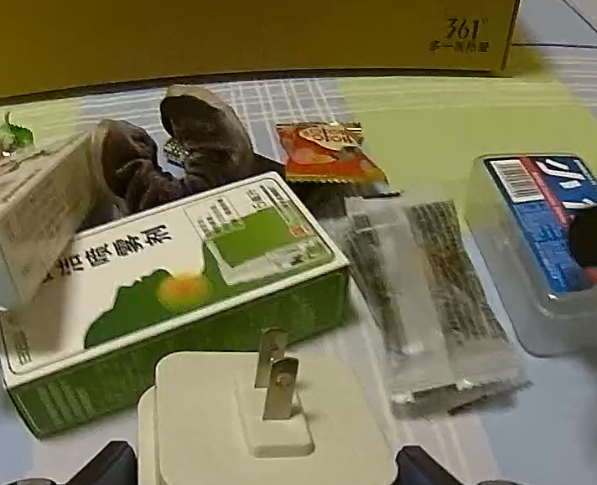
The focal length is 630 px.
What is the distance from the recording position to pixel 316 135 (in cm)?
27.4

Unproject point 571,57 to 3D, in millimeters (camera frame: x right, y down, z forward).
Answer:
(189, -132, 394)

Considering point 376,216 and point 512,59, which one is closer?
point 376,216

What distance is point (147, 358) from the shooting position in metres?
0.184

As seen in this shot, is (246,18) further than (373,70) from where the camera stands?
No

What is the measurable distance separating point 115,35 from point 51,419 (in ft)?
0.729

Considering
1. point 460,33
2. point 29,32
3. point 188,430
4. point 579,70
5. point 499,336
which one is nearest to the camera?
point 188,430

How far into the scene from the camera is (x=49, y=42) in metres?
0.316

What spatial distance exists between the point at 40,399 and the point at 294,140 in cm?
15.6

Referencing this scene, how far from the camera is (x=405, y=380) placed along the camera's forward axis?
7.44 inches

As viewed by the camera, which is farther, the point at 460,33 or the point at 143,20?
the point at 460,33

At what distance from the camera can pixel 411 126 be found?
1.050 feet

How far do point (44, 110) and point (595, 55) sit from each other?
0.368m

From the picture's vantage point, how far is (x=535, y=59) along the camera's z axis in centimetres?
38.5

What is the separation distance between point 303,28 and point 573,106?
16.6cm

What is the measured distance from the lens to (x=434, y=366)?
7.44 inches

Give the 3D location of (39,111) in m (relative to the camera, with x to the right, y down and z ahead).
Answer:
(-0.147, -0.078, 0.332)

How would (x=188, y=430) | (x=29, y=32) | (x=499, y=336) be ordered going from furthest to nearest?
(x=29, y=32), (x=499, y=336), (x=188, y=430)

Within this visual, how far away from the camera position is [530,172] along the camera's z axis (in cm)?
24.1

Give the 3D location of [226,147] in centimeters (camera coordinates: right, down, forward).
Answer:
(-2.7, -3.7, 23.6)

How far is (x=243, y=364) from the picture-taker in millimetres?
155

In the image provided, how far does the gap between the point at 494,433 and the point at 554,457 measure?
0.023m

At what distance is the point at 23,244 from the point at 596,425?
19.5 centimetres
